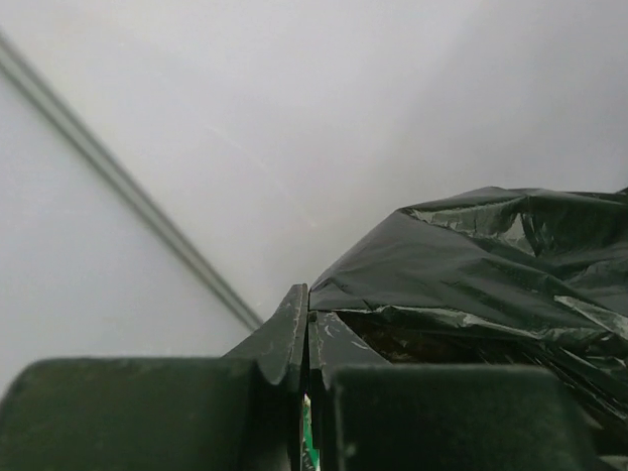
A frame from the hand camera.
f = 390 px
I wonder if point <195, 253> is further away from the camera than point <252, 15>. Format: JSON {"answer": true}
I wonder if point <172, 238> is further away from the camera than point <344, 388>. Format: JSON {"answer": true}
I wonder if point <260, 185> is further away from the camera than point <3, 254>. Format: JSON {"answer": true}
What's the camera's distance to point <146, 207>, in centimeters? Format: JSON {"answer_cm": 65.8}
Distance from point <260, 185> to point <146, 207>, in centimeters? Format: JSON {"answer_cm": 19.4}
How far apart, point to point, are point <252, 15> and point <172, 238>, in centimeters? Format: JSON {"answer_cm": 38.5}
For the log: distance between point <195, 253> and point <344, 388>, in centimeters? Format: JSON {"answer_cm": 74.2}
